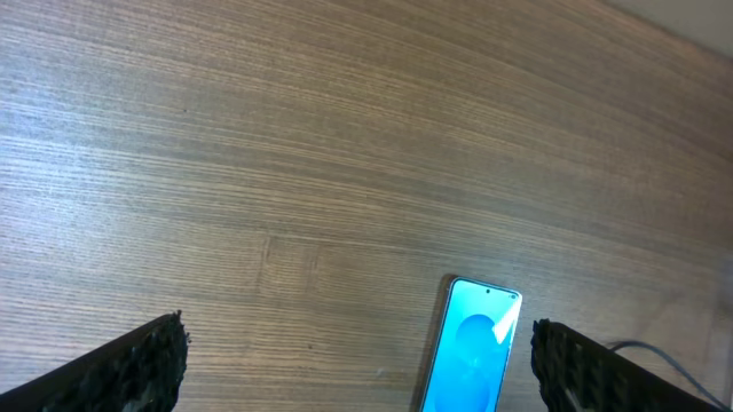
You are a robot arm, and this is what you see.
Comparing the spot at (x=457, y=268) and the spot at (x=624, y=385), the smaller distance from the camera belongs to the spot at (x=624, y=385).
Comparing the spot at (x=210, y=239) and the spot at (x=396, y=187), the smaller distance from the camera belongs to the spot at (x=210, y=239).
Comparing the spot at (x=625, y=156) and the spot at (x=251, y=259), the smaller distance from the camera belongs to the spot at (x=251, y=259).
